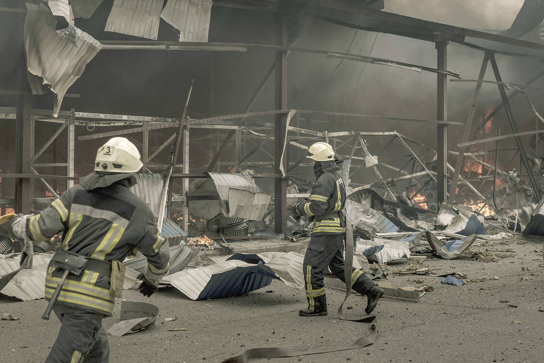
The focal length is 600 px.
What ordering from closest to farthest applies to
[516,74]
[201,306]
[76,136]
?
1. [201,306]
2. [76,136]
3. [516,74]

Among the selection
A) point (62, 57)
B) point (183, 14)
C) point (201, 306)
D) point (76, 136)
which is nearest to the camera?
point (201, 306)

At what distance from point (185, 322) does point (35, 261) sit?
2.79 metres

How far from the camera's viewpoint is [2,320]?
5.71 meters

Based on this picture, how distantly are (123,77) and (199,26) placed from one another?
433 cm

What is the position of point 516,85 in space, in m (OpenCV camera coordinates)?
(6.13, -2.47, 16.09)

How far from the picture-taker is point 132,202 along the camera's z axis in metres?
3.33

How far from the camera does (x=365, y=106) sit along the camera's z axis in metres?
20.0

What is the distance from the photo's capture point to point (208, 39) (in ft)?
41.5

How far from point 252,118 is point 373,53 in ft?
24.7

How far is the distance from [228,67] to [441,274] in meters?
8.32

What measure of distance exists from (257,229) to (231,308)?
206 inches

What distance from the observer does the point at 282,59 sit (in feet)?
37.1

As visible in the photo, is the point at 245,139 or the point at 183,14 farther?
the point at 245,139

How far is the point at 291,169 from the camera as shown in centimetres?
1314

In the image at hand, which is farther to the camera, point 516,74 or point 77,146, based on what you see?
point 516,74

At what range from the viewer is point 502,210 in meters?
18.4

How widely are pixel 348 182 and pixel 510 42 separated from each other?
20.0 feet

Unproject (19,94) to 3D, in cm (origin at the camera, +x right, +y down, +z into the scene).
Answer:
(-372, -127, 834)

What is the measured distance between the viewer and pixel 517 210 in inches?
610

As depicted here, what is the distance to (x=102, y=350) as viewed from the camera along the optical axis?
3189 mm

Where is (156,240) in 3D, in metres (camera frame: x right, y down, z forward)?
(-0.66, 0.34, 3.38)

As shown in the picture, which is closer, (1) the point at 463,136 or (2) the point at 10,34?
(2) the point at 10,34
